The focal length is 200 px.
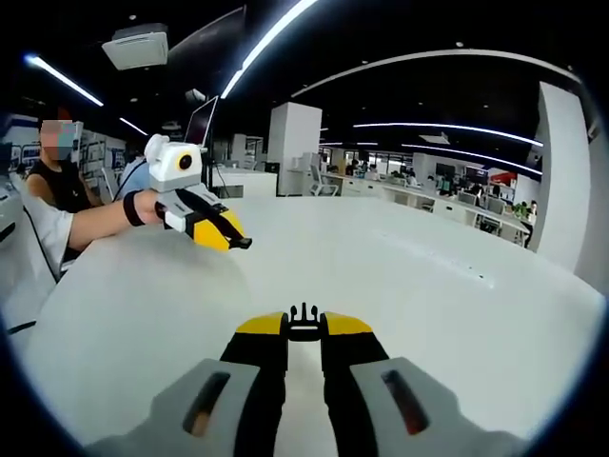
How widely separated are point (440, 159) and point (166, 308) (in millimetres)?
5673

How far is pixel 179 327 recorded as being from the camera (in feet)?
0.447

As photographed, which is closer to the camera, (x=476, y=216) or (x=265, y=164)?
(x=476, y=216)

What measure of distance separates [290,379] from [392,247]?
349 millimetres

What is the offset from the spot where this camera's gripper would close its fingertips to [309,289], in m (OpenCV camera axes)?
(-0.004, 0.018, 0.101)

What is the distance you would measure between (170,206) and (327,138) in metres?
5.824

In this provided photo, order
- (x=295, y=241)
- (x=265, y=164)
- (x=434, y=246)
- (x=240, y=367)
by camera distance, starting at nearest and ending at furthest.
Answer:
1. (x=240, y=367)
2. (x=295, y=241)
3. (x=434, y=246)
4. (x=265, y=164)

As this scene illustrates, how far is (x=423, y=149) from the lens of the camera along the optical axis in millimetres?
4376

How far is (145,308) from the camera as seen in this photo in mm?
142

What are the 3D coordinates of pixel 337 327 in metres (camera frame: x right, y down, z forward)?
(0.017, 0.051, 0.093)

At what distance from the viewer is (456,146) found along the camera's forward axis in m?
3.884

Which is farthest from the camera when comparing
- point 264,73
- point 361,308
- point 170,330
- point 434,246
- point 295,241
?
point 264,73

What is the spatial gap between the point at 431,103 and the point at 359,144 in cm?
241.3

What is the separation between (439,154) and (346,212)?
5335 millimetres

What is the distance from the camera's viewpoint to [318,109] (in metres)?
4.748

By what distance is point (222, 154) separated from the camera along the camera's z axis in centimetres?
515.7

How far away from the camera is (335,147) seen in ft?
17.586

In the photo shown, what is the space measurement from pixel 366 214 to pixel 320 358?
60.4 cm

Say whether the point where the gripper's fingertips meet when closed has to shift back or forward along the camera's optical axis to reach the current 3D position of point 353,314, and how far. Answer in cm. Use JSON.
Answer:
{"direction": "forward", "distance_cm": 6.1}

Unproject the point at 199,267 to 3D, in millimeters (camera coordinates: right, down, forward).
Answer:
(-141, 53, 242)

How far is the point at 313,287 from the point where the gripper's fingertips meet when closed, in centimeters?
10.8

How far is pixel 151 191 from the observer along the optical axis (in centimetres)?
24.0

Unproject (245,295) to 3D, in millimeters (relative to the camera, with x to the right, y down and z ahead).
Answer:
(-62, 73, 203)

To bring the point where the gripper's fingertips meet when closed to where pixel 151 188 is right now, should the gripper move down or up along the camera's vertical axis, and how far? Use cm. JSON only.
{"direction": "up", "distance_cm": 11.7}

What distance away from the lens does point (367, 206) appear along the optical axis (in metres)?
0.871

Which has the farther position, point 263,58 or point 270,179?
point 263,58

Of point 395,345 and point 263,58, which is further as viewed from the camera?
point 263,58
